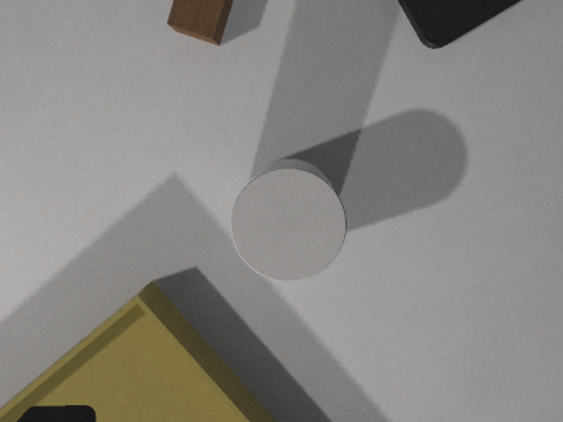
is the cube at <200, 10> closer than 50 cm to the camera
Yes

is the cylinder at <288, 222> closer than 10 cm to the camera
No

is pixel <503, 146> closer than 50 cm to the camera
Yes

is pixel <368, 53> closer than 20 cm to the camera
No

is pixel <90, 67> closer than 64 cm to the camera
Yes

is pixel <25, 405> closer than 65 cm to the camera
Yes

